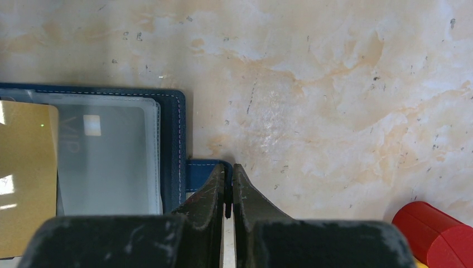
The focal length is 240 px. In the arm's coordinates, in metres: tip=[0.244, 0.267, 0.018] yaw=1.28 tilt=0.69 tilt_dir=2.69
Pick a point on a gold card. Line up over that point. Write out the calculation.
Gold card: at (28, 119)
Spot straight below the gripper: (229, 166)
Gap right in the image ≈ -0.103 m
Gap up in the image ≈ 0.033 m
Image right, in the arm's axes = (cos(yaw), sin(yaw)) = (cos(1.28), sin(1.28)) = (0.287, 0.958)
Image up, in the arm's axes = (-sin(yaw), cos(yaw)) = (-0.958, 0.287)
Move = gap right · image right + gap up · image up = -0.103 · (0.287, 0.958) + 0.033 · (-0.958, 0.287) = (-0.061, -0.089) m
Target = tip + move = (0.244, 0.267) + (-0.061, -0.089) = (0.183, 0.178) m
Distance to move = √((-0.061)² + (-0.089)²) = 0.108 m
Lined up before the move (within 0.02 m)? 0.108 ≥ 0.02, so no
